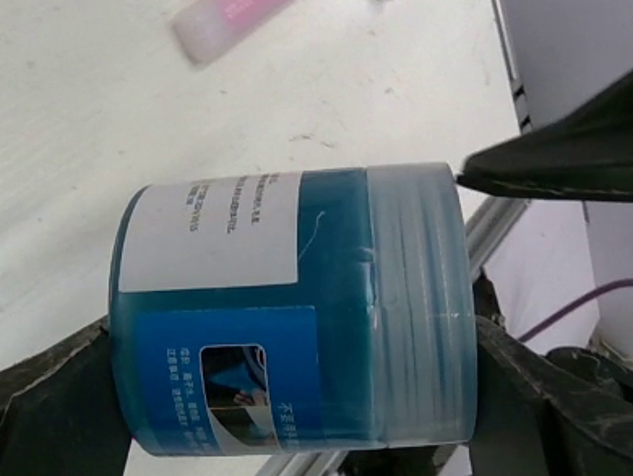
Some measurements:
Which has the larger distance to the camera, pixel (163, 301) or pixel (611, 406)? Pixel (163, 301)
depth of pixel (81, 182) ~264 millimeters
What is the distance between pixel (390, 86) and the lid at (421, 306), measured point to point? ~308 millimeters
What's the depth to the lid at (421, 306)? ~118 millimeters
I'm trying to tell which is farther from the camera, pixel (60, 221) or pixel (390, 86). Pixel (390, 86)
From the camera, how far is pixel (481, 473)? ~123 millimeters
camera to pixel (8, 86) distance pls ~239 millimeters
